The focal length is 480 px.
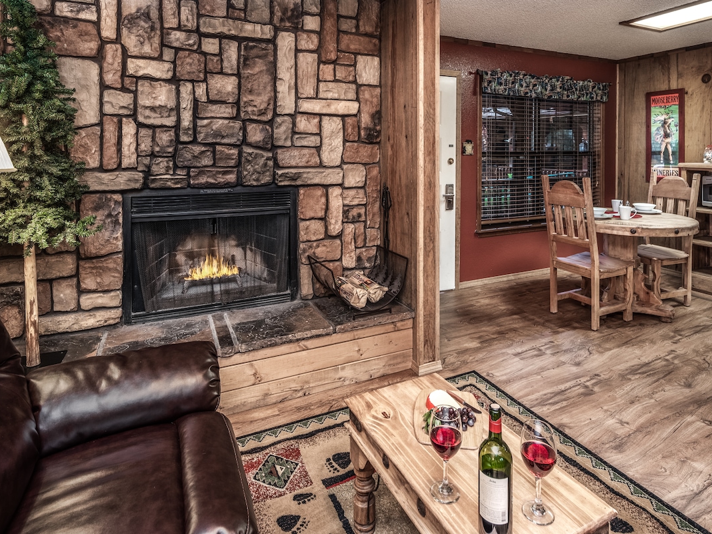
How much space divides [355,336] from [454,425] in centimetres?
162

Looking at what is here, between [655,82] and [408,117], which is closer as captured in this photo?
[408,117]

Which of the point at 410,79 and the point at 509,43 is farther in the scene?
the point at 509,43

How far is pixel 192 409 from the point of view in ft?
5.43

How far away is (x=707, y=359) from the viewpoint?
10.1 feet

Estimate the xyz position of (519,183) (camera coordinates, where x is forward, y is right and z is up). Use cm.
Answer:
(507, 175, 90)

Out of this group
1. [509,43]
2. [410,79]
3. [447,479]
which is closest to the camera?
[447,479]

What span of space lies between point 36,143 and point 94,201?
0.57m

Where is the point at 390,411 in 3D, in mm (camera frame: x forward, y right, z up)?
(1679, 122, -507)

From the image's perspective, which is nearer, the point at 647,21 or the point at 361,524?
the point at 361,524

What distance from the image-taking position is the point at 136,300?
9.64ft

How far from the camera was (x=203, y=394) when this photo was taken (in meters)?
1.67

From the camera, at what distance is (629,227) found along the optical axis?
3511 mm

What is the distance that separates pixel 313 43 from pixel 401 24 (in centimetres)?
59

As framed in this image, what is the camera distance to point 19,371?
156cm

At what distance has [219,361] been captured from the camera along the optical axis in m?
2.53

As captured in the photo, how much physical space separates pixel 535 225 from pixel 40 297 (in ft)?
14.9

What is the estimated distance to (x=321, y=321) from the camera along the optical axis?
288 centimetres

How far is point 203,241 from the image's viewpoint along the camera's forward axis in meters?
3.09

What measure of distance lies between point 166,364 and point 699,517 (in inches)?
79.4

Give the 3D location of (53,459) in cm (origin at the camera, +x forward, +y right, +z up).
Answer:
(145, -90, -57)

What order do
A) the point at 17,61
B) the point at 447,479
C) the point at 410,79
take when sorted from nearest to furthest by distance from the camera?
the point at 447,479 < the point at 17,61 < the point at 410,79

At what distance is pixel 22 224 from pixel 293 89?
1.71 metres
